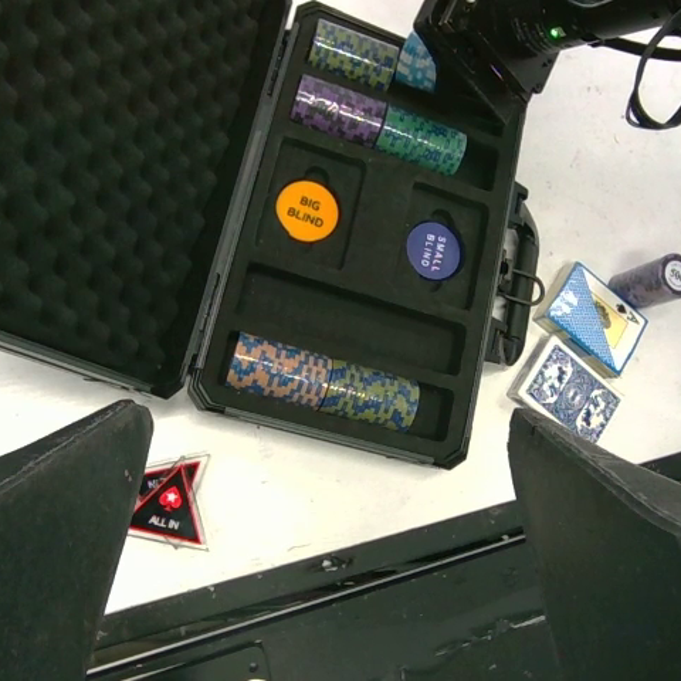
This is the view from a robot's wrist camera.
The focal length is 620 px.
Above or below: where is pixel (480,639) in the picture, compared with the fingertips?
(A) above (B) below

B

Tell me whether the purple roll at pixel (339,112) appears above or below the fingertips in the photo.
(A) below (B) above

B

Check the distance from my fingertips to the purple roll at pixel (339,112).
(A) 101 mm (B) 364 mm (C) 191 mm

B

